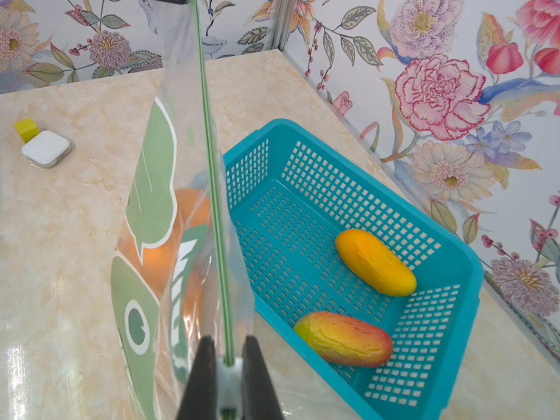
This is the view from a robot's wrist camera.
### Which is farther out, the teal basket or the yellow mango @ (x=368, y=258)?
the teal basket

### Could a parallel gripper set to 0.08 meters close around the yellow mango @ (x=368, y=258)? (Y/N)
Y

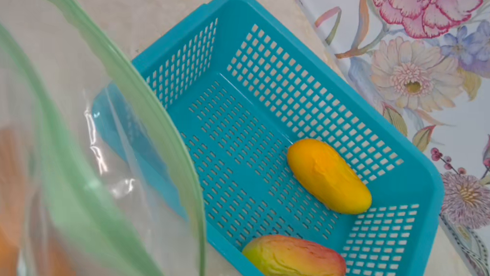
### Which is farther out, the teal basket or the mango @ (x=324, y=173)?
the teal basket

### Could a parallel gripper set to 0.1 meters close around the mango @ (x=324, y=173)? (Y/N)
Y

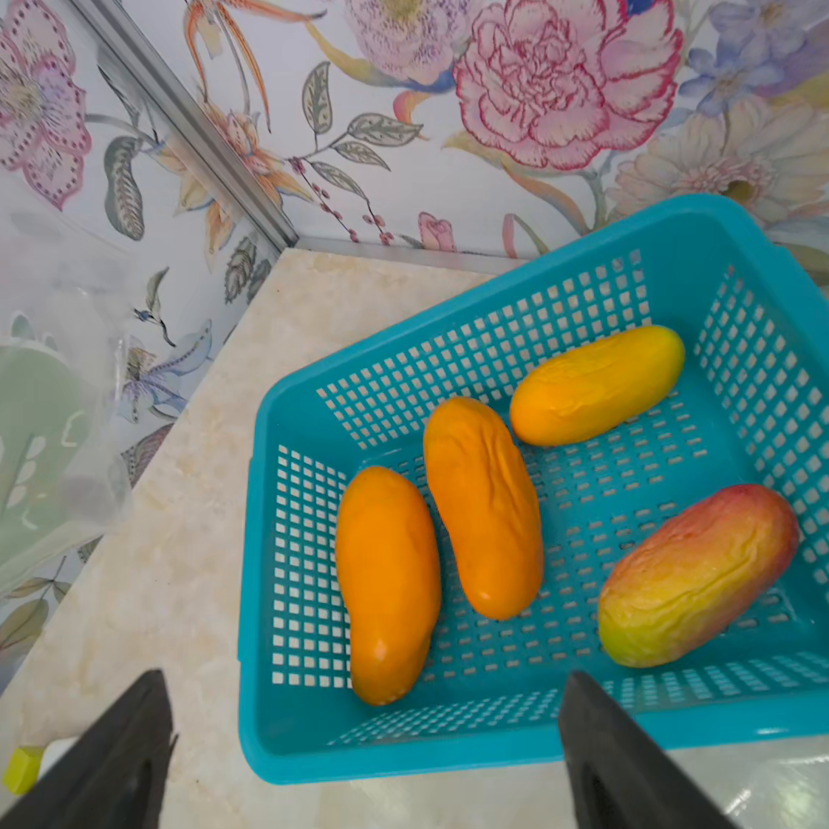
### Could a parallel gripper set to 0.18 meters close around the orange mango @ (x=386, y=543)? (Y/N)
Y

